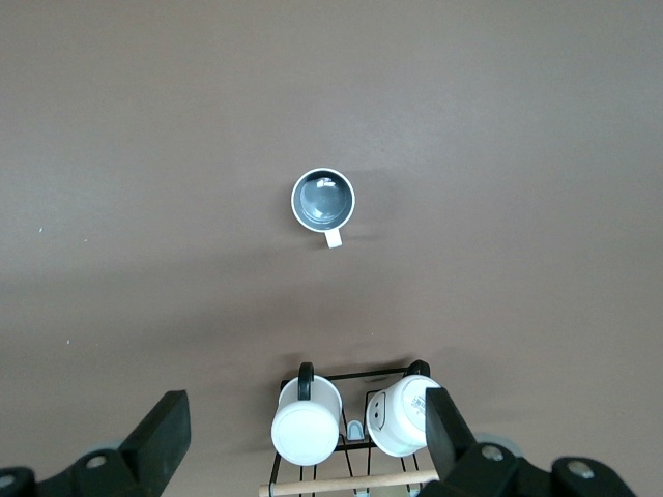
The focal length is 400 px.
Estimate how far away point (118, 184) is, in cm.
60.7
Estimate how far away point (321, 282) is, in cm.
63.1
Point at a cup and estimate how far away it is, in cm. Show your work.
Location: (323, 194)
Edge pixels: (312, 230), (333, 170)
Size in the image = √((333 − 312)² + (230 − 170)²) = 64 px
Actual size ≈ 8.7 cm
Depth = focal length × actual size ÷ size in the image = 400 × 8.7 ÷ 64 = 54.4 cm
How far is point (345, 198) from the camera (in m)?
0.560
